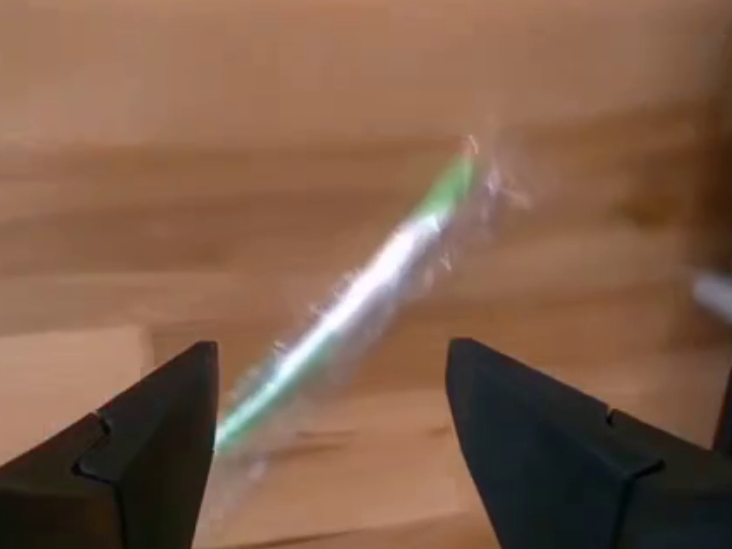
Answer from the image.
### How far left/right must the TCP travel to sit in line with the single green-accented toothbrush at column 357, row 305?
right by 9 millimeters

### What is the distance between the camera and the single green-accented toothbrush at column 357, row 305?
168 millimeters

